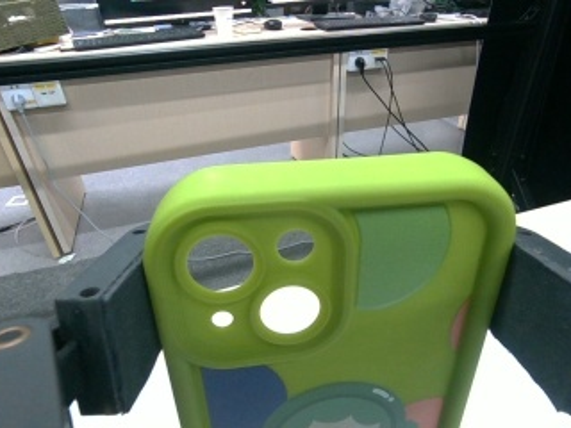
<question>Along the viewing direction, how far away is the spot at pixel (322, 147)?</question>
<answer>1.79 m.</answer>
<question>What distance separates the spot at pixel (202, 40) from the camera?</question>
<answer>Depth: 1.37 m.</answer>
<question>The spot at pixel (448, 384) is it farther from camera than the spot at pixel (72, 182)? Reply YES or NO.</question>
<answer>NO.</answer>
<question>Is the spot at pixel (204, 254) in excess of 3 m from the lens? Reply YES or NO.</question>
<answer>NO.</answer>
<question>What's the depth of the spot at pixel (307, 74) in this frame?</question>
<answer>Estimated at 1.52 m.</answer>
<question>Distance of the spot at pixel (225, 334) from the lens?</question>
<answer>0.08 m.</answer>
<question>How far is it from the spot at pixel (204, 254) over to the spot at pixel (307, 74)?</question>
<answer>The distance is about 0.83 m.</answer>
